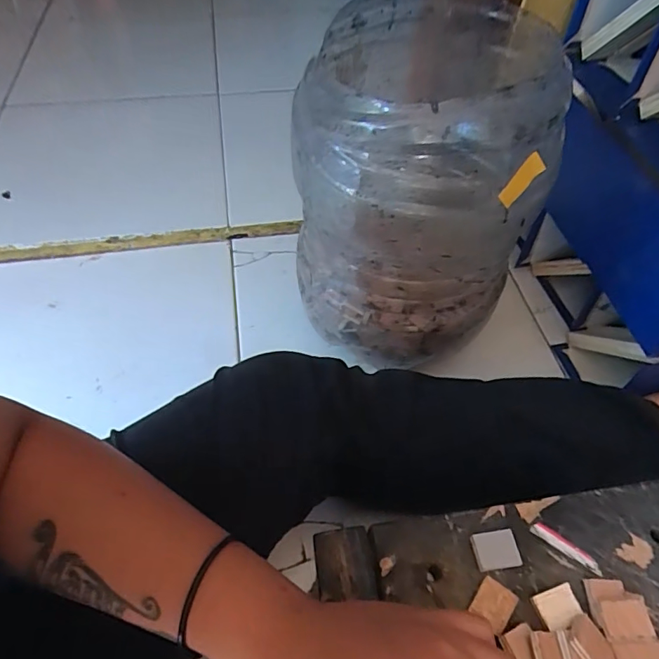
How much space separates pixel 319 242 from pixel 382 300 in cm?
8.5

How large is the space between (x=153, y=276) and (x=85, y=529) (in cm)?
49.5

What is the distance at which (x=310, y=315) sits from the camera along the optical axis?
1.843ft

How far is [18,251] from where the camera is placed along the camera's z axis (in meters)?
0.678

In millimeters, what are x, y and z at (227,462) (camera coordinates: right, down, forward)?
(-79, 102, 367)

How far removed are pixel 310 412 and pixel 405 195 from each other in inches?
7.26

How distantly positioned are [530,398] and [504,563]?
9.74 inches

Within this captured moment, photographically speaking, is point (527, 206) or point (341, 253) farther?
point (341, 253)

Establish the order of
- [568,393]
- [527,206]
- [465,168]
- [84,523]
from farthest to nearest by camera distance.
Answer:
[568,393] > [527,206] > [465,168] > [84,523]

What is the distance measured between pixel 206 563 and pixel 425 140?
0.308 metres

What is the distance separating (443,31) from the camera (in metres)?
0.514

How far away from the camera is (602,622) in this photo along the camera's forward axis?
0.837 feet

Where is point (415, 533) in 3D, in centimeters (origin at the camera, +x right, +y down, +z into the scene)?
(5.2, 12.3, 28.7)

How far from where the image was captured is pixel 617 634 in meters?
0.250

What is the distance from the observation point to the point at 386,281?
45.4 centimetres

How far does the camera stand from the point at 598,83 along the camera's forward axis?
0.635m

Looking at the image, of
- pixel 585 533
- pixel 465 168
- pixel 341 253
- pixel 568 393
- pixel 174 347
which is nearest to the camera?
pixel 585 533

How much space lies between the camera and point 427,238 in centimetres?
39.2

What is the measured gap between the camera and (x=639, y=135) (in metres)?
0.520

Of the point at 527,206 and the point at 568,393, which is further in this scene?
the point at 568,393

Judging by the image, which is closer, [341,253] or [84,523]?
[84,523]

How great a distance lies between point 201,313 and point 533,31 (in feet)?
1.591

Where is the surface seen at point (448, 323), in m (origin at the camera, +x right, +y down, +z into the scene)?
(0.124, -0.007, 0.500)
